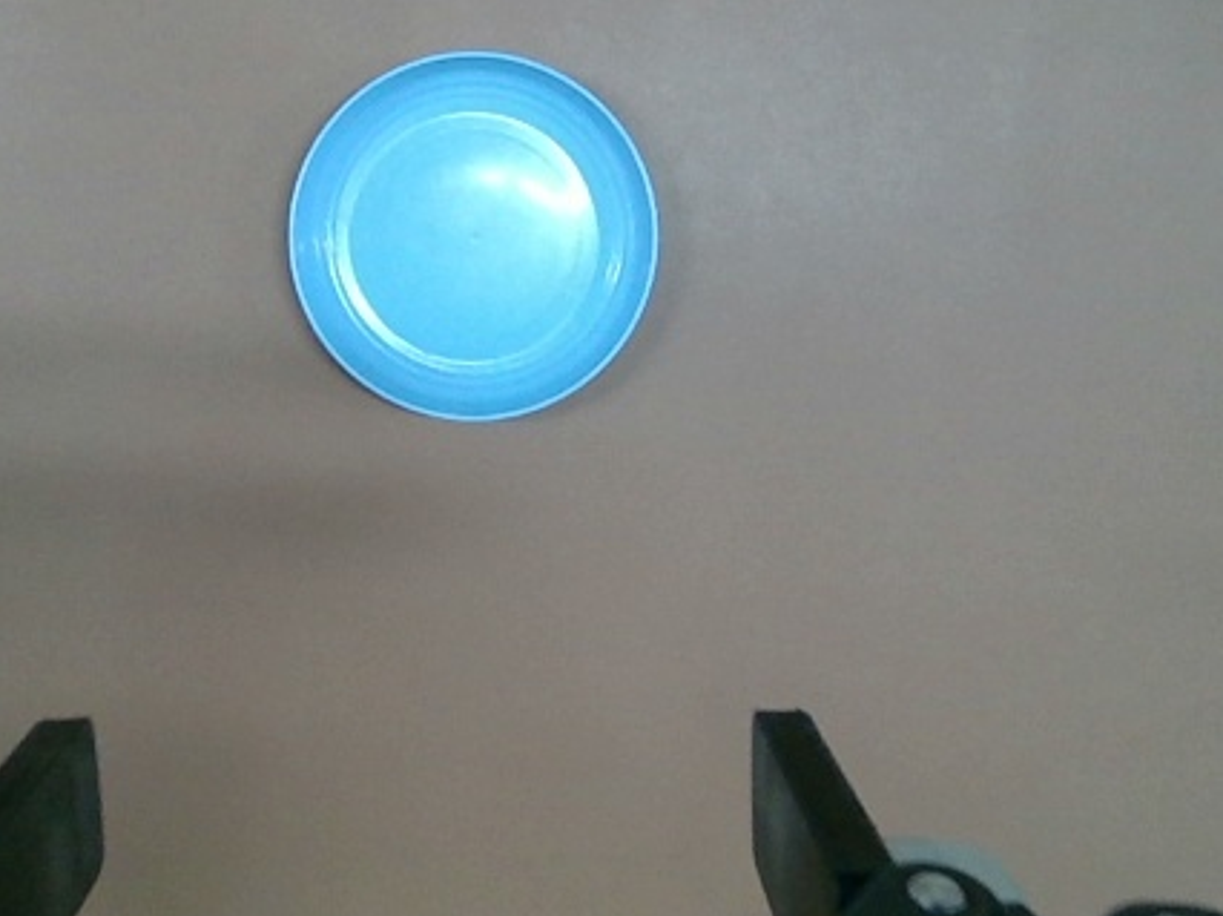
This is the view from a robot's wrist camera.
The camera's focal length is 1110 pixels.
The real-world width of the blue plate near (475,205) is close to 0.20m.
